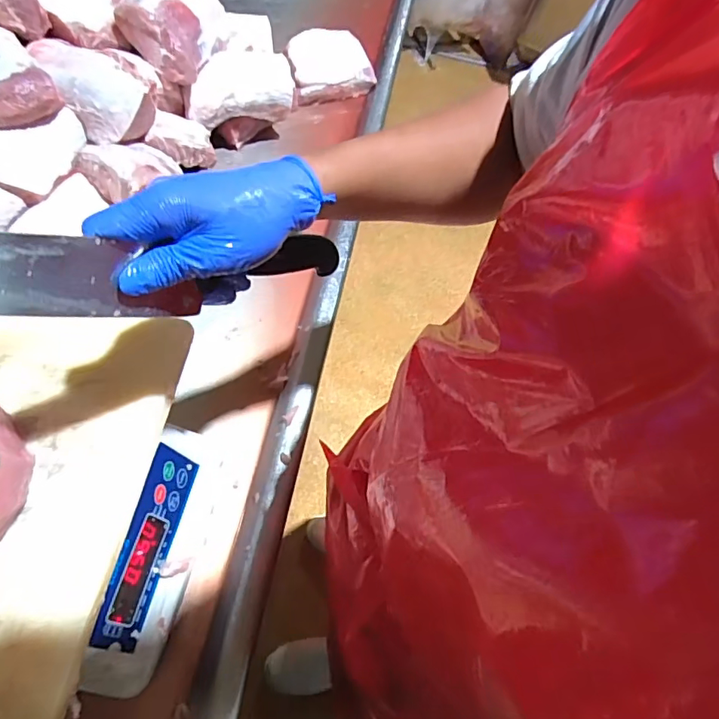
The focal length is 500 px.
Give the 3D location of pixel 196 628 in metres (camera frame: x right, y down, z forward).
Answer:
(-0.162, 0.263, 0.502)

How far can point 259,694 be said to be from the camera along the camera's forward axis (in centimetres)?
116.5

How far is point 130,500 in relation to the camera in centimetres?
38.7

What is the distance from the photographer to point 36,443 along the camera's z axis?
0.380 metres

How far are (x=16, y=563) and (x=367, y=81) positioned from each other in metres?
0.908

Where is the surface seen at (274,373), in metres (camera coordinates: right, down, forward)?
(-0.111, 0.017, 0.640)

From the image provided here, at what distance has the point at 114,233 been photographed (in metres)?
0.273

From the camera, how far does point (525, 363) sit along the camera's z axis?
22.1 cm

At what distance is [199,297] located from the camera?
0.331m

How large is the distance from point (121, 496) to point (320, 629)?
1029mm

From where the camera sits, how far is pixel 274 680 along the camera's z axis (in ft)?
3.844

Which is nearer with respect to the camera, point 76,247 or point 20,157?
point 76,247

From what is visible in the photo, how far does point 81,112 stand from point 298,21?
600 mm

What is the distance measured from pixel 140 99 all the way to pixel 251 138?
245mm

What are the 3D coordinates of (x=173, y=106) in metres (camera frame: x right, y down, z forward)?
(-0.277, -0.378, 0.705)

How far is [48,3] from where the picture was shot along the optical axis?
2.223 ft

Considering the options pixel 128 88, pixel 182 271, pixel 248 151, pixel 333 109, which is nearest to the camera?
pixel 182 271

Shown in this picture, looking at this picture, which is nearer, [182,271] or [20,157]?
[182,271]

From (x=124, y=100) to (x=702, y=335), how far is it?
65.9cm

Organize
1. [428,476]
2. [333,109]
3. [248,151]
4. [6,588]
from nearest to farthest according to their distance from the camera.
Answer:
[428,476] → [6,588] → [248,151] → [333,109]

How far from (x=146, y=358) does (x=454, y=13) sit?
2644mm

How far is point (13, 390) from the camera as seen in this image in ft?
1.306

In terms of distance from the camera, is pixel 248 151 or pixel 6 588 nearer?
pixel 6 588
